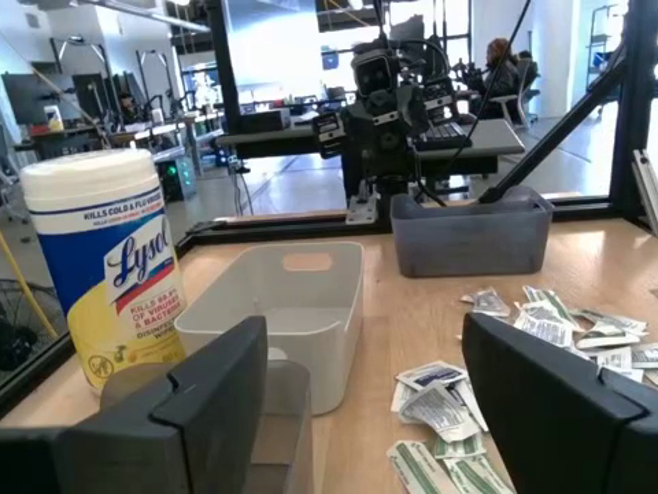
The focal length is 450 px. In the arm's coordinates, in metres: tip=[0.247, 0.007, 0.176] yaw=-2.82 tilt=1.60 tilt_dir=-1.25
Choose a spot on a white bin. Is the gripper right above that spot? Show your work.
White bin: at (276, 309)
Going straight down, the gripper lands: below the picture
Error right in the picture ≈ -0.080 m
Error up in the picture ≈ 0.378 m
Picture right, in the arm's axes = (cos(yaw), sin(yaw)) = (cos(-2.82), sin(-2.82)) = (-0.949, -0.316)
Picture up, in the arm's axes = (-sin(yaw), cos(yaw)) = (0.316, -0.949)
Move = error right * picture right + error up * picture up = -0.080 * (-0.949, -0.316) + 0.378 * (0.316, -0.949) = (0.195, -0.333) m
New position = tip + move = (0.247, 0.007) + (0.195, -0.333) = (0.442, -0.326) m
Length of the move = sqrt(0.195^2 + (-0.333)^2) = 0.386 m
Lined up (within 0.02 m)? 0.386 >= 0.02, so no
